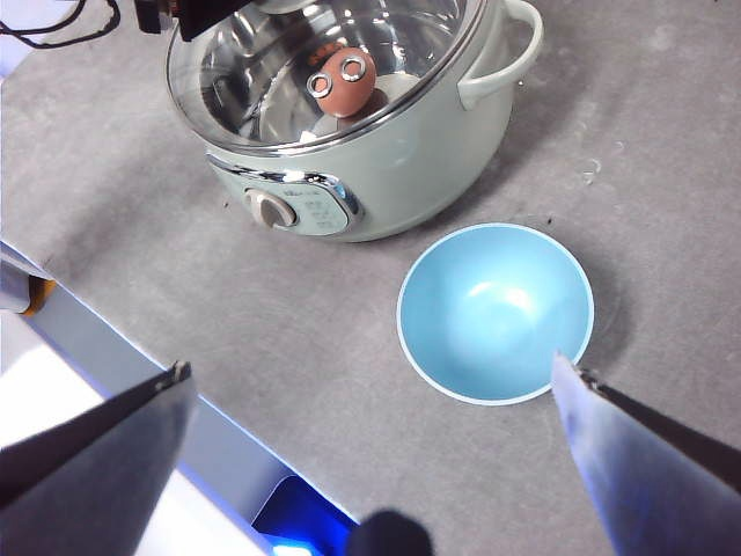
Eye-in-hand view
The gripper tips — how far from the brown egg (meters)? 0.319 metres
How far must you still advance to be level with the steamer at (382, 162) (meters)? 0.221 metres
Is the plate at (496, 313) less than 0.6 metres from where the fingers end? Yes
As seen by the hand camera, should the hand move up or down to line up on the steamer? Up
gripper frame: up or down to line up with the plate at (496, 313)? Down
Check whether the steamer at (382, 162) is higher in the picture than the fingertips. Yes
